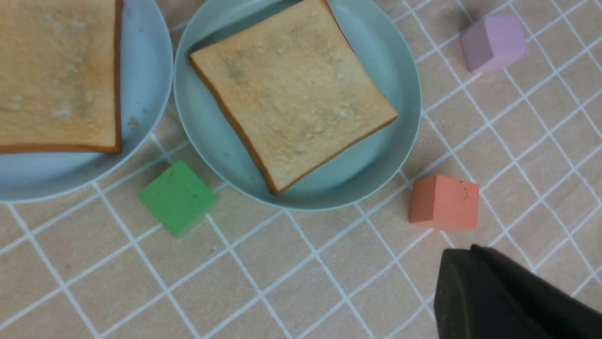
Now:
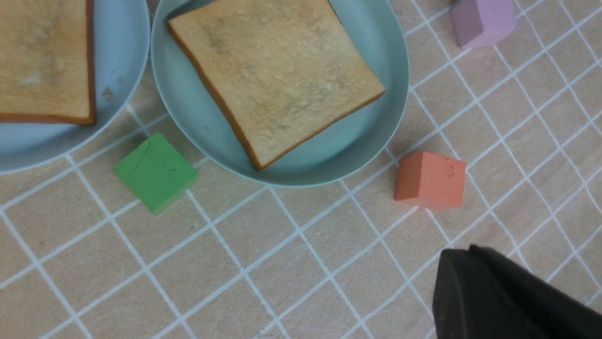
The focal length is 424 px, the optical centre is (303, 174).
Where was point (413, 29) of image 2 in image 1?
[424, 55]
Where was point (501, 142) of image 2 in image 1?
[514, 164]
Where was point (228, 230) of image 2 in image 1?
[246, 253]
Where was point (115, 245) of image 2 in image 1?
[138, 268]
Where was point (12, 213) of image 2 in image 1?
[42, 238]
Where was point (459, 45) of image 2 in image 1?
[469, 70]
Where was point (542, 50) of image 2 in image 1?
[552, 73]
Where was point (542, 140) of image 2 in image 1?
[556, 161]
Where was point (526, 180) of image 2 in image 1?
[541, 201]
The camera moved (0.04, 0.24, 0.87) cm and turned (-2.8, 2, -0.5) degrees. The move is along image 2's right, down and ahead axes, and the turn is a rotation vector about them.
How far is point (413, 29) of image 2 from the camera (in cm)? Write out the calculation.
Match in image 1: (424, 55)
Lens distortion: small
With the camera's turn undone = (424, 55) rotated by (2.8, -2, 0.5) degrees = (411, 35)
Disparity in y = 35 − 29 = 6 px, too small to triangulate
Estimated depth ≈ 35.7 cm
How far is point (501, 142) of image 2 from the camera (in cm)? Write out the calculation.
Match in image 1: (514, 164)
Lens distortion: small
With the camera's turn undone = (514, 164) rotated by (2.8, -2, 0.5) degrees = (496, 145)
Disparity in x = 496 − 501 = -5 px, too small to triangulate
Estimated depth ≈ 36.5 cm
